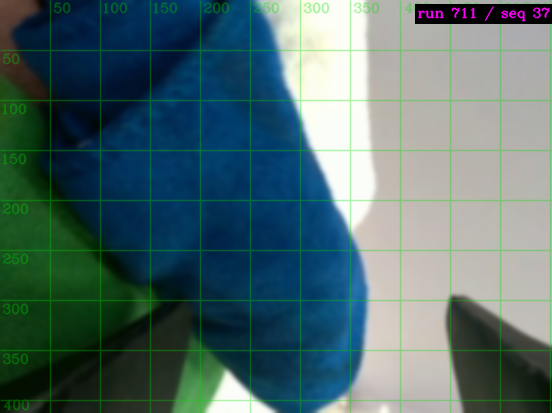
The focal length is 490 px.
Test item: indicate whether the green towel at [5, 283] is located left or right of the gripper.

Left.

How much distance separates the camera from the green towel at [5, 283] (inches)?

About 4.2 in.

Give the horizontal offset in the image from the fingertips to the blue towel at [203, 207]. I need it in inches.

1.1 in left.

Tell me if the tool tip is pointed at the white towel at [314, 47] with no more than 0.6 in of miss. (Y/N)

N.

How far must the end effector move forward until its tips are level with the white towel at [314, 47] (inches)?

About 3.7 in.

